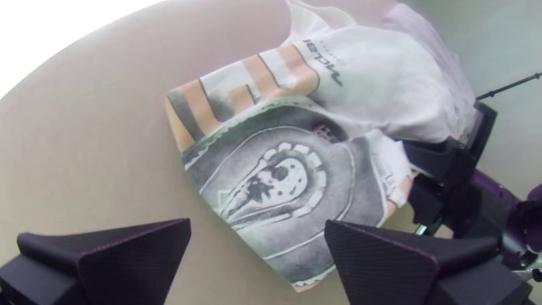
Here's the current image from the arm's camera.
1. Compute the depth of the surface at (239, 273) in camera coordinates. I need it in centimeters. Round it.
20 centimeters.
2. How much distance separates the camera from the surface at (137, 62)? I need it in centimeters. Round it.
20 centimeters.
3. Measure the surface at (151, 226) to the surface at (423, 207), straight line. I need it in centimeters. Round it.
21 centimeters.
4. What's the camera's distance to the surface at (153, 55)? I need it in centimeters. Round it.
21 centimeters.
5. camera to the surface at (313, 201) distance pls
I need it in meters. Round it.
0.13 meters.
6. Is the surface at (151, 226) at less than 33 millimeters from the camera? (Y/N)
N.
